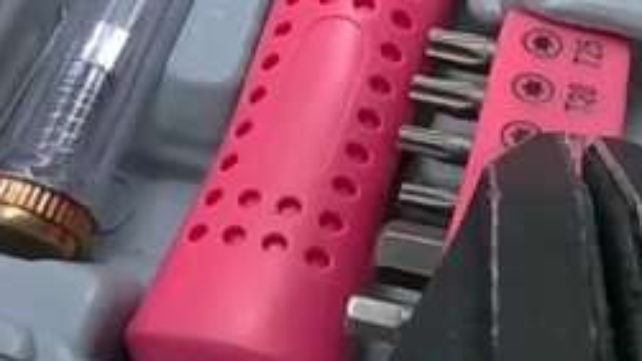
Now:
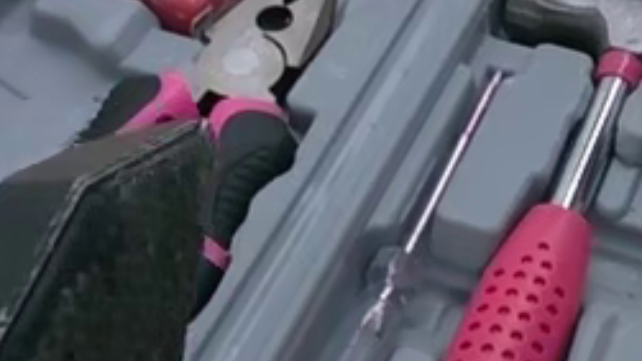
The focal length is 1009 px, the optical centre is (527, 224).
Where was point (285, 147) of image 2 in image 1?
out of view
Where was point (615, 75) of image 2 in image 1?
out of view
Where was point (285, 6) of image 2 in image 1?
out of view
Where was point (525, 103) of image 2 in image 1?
out of view
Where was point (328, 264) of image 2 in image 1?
out of view
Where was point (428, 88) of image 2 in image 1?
out of view
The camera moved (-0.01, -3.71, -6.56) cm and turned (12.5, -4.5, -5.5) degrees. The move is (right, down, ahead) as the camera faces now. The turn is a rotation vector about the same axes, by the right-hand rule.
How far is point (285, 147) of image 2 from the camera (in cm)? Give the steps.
In image 1: out of view, so can't triangulate
Depth ~ 23.3 cm
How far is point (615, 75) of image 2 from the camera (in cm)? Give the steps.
In image 1: out of view, so can't triangulate
Depth ~ 25.2 cm
